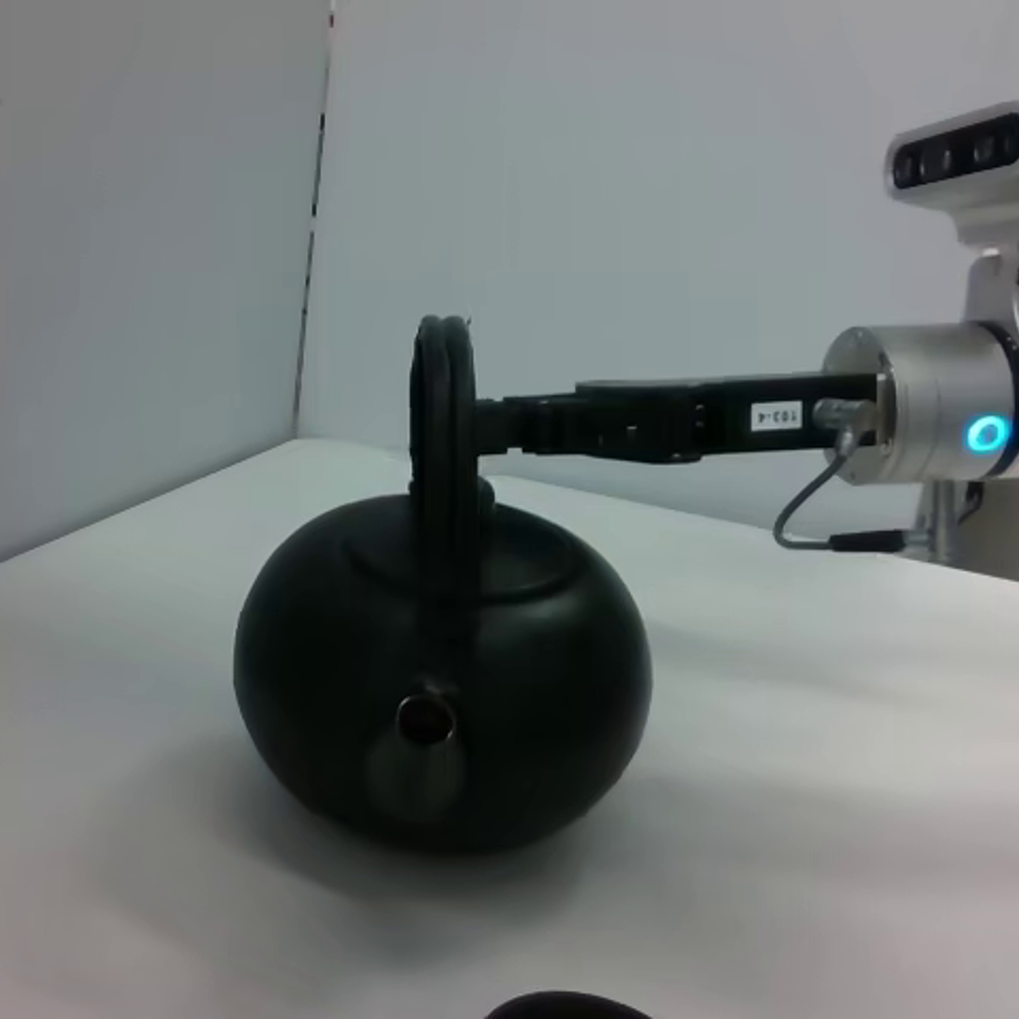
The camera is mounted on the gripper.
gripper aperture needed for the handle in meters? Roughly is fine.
0.02 meters.
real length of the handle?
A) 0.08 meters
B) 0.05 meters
A
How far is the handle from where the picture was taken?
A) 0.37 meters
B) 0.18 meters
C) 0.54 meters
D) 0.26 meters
A
